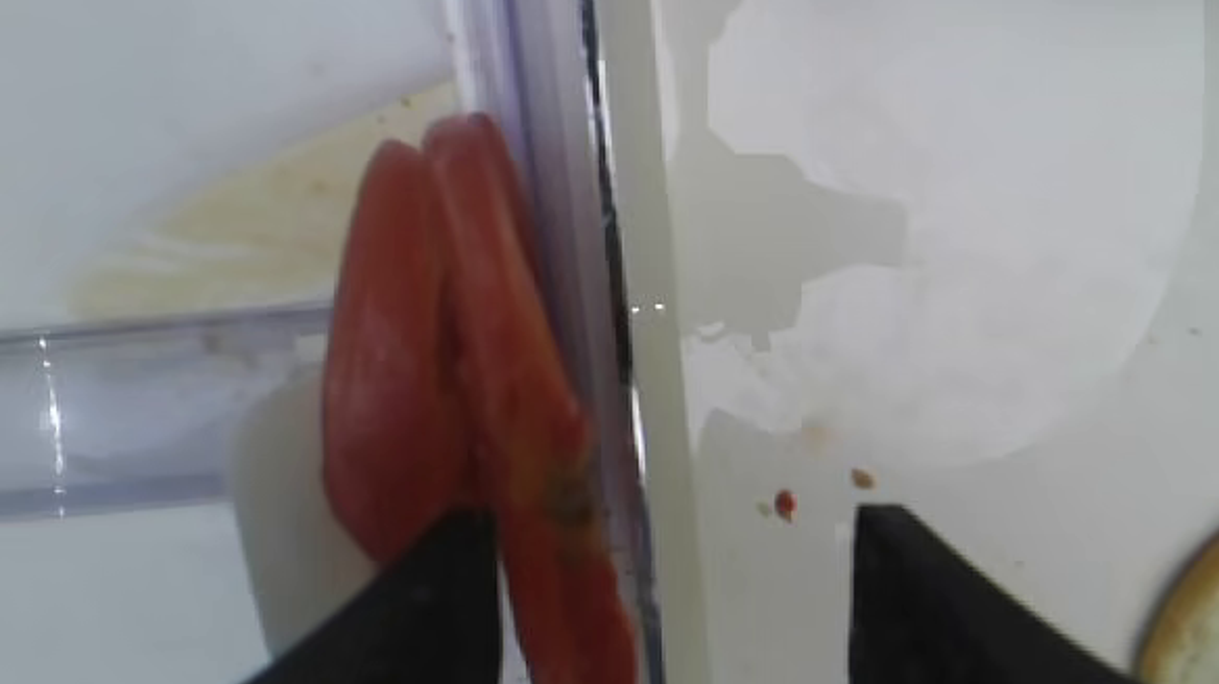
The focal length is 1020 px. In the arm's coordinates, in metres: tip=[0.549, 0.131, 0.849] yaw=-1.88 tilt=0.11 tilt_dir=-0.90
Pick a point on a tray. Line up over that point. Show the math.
Tray: pixel (982, 290)
Spot straight below the gripper: (650, 397)
Error right in the picture ≈ 0.058 m
Error up in the picture ≈ 0.019 m
Picture right, in the arm's axes = (cos(yaw), sin(yaw)) = (cos(-1.88), sin(-1.88)) = (-0.304, -0.953)
Picture up, in the arm's axes = (-sin(yaw), cos(yaw)) = (0.953, -0.304)
Move = error right * picture right + error up * picture up = 0.058 * (-0.304, -0.953) + 0.019 * (0.953, -0.304) = (0.000, -0.061) m
New position = tip + move = (0.549, 0.131) + (0.000, -0.061) = (0.549, 0.070) m
Distance to move = sqrt(0.000^2 + (-0.061)^2) = 0.061 m
Already lined up (within 0.02 m)? 0.061 >= 0.02, so no
